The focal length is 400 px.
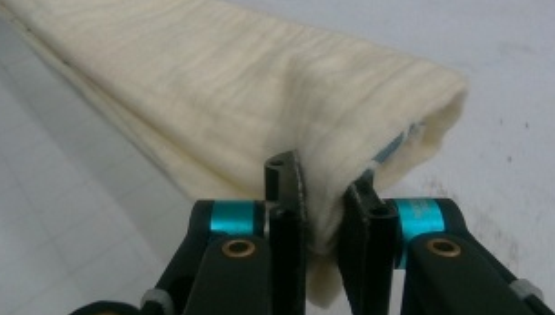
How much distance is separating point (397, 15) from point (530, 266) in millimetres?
190

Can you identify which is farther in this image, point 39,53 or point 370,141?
point 39,53

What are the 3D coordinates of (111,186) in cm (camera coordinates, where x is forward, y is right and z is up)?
(17.9, -7.6, -1.3)

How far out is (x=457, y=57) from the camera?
24.7cm

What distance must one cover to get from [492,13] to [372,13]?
0.281 feet

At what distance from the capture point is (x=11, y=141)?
0.198m

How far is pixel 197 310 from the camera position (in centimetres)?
5.4

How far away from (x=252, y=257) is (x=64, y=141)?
169 mm

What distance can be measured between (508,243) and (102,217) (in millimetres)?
170

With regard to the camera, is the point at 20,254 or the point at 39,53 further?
the point at 39,53

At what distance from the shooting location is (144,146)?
0.188 m

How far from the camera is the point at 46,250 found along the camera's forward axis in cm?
15.8

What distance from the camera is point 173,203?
173 millimetres

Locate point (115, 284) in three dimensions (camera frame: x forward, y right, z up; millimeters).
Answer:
(148, -62, -49)

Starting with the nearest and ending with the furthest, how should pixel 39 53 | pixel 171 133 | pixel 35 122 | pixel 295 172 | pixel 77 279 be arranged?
pixel 295 172
pixel 77 279
pixel 171 133
pixel 35 122
pixel 39 53

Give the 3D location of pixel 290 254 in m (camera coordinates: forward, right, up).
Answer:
(0.077, 0.002, -0.019)

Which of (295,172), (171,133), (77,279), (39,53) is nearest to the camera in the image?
(295,172)

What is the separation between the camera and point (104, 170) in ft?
0.608

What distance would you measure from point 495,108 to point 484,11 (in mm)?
106

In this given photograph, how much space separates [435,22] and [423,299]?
25.3cm

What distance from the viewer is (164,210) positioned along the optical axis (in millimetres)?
171

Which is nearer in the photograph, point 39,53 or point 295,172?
point 295,172

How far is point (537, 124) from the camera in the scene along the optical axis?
208 millimetres
